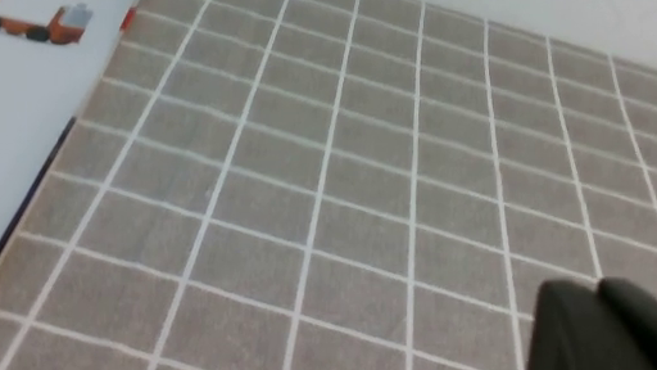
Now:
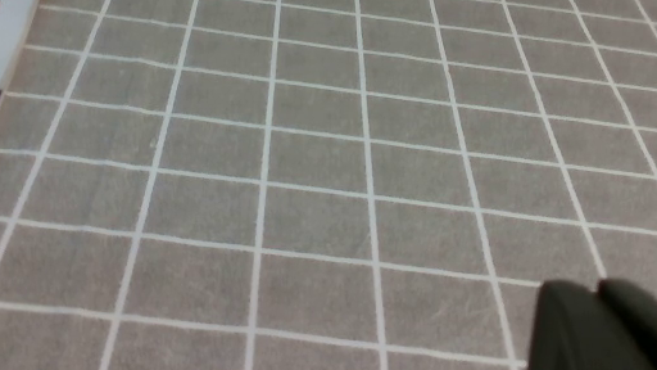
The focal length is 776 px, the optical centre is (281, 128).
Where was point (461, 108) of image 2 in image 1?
[507, 208]
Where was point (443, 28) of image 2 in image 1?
[498, 124]
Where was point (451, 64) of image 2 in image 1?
[502, 162]
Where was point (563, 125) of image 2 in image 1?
[606, 241]
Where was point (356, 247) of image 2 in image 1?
[391, 329]
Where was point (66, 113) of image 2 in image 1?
[131, 150]
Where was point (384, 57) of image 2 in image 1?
[438, 143]
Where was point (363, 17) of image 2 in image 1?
[422, 100]
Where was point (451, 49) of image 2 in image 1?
[503, 146]
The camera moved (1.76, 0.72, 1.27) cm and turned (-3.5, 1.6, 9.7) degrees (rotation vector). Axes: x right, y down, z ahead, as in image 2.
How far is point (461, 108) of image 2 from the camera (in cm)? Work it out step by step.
In image 1: (507, 208)
Lens distortion: small
Corrected for the turn = (507, 208) rotated by (3.5, -1.6, -9.7) degrees = (489, 123)
Disparity in x = 489 - 461 = 28 px
Pixels from centre = 489 - 281 = 208 px
Depth = (focal length * move right - pixels from centre * move ahead) / disparity = (776 * 1.76 - 208 * 1.27) / 28 = (1365.76 - 264.16) / 28 = 1101.6 / 28 = 39.3 cm
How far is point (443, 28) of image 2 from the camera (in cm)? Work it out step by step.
In image 1: (498, 124)
Lens distortion: small
Corrected for the turn = (498, 124) rotated by (3.5, -1.6, -9.7) degrees = (468, 42)
Disparity in x = 468 - 443 = 25 px
Pixels from centre = 468 - 281 = 187 px
Depth = (focal length * move right - pixels from centre * move ahead) / disparity = (776 * 1.76 - 187 * 1.27) / 25 = (1365.76 - 237.49) / 25 = 1128.27 / 25 = 45.1 cm
